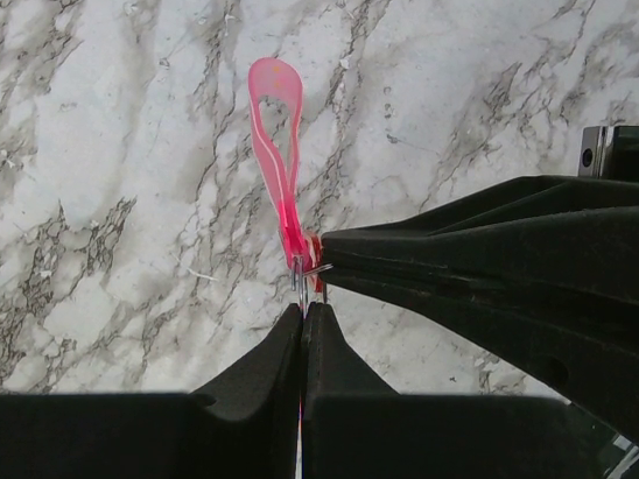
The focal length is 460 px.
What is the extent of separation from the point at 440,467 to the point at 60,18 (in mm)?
410

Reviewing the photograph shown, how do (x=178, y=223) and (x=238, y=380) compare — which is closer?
(x=238, y=380)

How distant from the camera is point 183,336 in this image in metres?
0.36

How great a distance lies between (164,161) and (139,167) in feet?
0.07

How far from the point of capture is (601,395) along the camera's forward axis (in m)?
0.10

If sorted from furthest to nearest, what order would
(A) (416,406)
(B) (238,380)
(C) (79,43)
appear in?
(C) (79,43) → (B) (238,380) → (A) (416,406)

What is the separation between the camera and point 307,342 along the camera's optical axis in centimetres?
10.7

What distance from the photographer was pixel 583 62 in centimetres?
34.3

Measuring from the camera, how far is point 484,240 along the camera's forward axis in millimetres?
114

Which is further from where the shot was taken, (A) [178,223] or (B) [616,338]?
(A) [178,223]

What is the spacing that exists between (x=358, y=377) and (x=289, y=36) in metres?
0.31

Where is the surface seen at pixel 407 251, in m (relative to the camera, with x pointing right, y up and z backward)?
(0.025, -0.003, -0.130)

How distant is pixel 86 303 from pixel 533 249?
0.35 metres

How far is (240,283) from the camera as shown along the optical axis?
0.36m

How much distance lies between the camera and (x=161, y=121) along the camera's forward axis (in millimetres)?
347

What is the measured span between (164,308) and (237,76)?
0.18 meters

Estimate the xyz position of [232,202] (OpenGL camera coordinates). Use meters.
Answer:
(-0.066, 0.028, -0.352)

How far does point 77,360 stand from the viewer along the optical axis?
0.36m

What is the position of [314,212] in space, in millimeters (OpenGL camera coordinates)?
(-4, 20, -352)

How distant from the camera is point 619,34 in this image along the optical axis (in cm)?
34.2

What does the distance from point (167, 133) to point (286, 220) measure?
8.76 inches

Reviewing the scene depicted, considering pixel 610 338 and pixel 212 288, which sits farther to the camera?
pixel 212 288

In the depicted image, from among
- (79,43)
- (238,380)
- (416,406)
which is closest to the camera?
(416,406)
